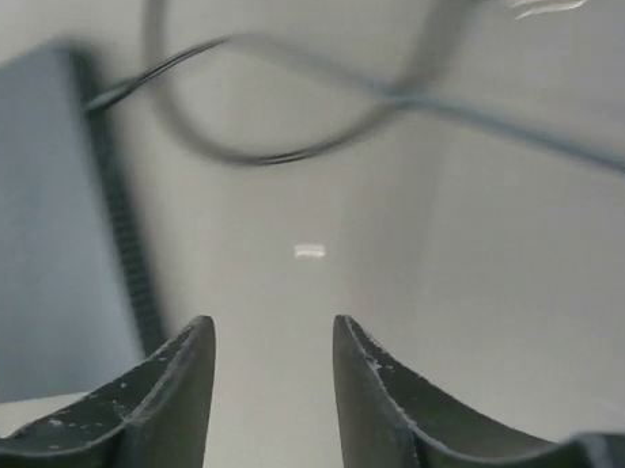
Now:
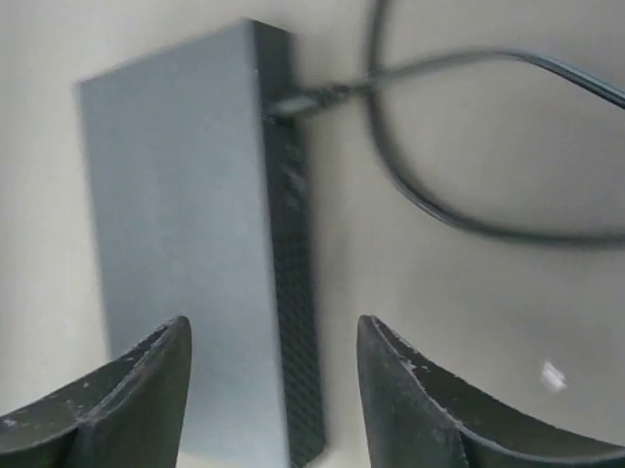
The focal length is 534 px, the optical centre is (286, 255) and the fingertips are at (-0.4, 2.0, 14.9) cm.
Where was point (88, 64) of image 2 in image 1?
out of view
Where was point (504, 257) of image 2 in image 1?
[265, 175]
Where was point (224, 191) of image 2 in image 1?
[59, 183]
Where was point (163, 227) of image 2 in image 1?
[11, 219]
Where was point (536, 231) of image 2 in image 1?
[281, 152]
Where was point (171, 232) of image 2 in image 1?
[19, 223]
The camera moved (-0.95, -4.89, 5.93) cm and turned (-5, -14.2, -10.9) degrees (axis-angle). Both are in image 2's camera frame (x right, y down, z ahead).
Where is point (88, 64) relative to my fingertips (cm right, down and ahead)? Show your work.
Same point in image 1: out of view, so can't triangulate
Depth ≈ 26.0 cm
Right of the camera = (x - centre x) · depth / focal length = (88 - 286) · 26.0 / 534 = -9.6 cm
Down from the camera = (y - centre y) · depth / focal length = (64 - 255) · 26.0 / 534 = -9.3 cm
From the fingertips = (right, down, depth) - fingertips = (-9.6, -9.3, 26.0) - (-0.4, 2.0, 14.9) = (-9.2, -11.3, 11.1) cm
If I closed now, would that point be between the fingertips? no
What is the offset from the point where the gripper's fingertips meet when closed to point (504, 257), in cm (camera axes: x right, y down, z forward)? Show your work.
Same point in image 1: (265, 175)
Lens distortion: small
Without the rotation = (265, 175) rotated by (5, 14.2, 10.9) degrees = (420, 134)
Parallax in y = 134 - 257 = -123 px
Pixels from centre = 134 - 255 = -121 px
Depth = (focal length · move down - pixels from centre · move ahead) / parallax = (534 · (-4.89) - (-121) · 5.93) / (-123) = (-2611.26 - (-717.53)) / (-123) = -1893.73 / (-123) = 15.4 cm
Right of the camera = (x - centre x) · depth / focal length = (504 - 286) · 15.4 / 534 = 6.3 cm
Down from the camera = (y - centre y) · depth / focal length = (257 - 255) · 15.4 / 534 = 0.1 cm
From the fingertips = (right, down, depth) - fingertips = (6.3, 0.1, 15.4) - (-0.4, 2.0, 14.9) = (6.7, -1.9, 0.5) cm
If I closed now, would that point be between the fingertips? no
